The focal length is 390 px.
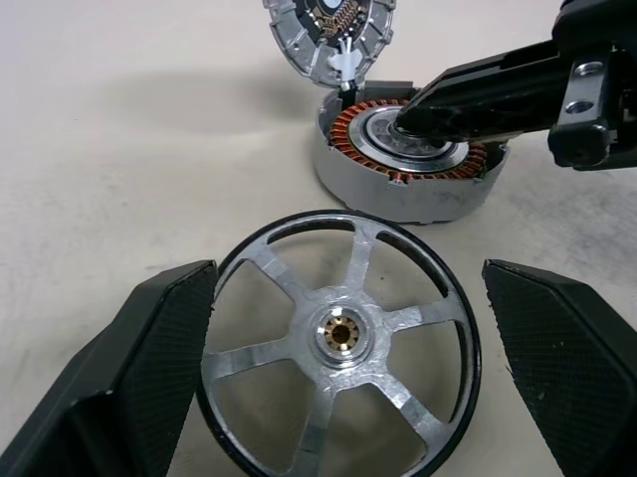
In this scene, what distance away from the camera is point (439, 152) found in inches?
7.21

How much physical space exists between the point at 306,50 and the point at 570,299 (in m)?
0.165

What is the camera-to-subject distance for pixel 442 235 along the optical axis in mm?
180

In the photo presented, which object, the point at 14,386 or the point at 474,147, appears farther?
the point at 474,147

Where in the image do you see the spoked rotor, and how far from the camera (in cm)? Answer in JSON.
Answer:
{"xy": [342, 337], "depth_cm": 11.6}

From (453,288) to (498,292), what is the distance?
30 millimetres

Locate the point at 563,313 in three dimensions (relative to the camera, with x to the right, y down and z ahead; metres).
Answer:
(0.046, 0.014, 0.071)

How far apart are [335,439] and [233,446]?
0.107 feet

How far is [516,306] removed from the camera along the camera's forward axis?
0.290ft

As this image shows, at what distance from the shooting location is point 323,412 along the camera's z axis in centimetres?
10.7

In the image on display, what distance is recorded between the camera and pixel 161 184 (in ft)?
0.629

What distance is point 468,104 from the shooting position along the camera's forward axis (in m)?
0.154

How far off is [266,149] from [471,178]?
11.0 centimetres

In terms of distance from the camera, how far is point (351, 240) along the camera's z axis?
17.4cm

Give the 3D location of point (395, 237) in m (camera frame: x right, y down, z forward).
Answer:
(0.028, -0.001, 0.134)

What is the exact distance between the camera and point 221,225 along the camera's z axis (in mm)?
176

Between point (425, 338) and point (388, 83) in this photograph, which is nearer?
point (425, 338)

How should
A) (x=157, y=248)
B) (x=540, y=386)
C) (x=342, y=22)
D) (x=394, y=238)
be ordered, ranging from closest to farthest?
(x=540, y=386) < (x=394, y=238) < (x=157, y=248) < (x=342, y=22)
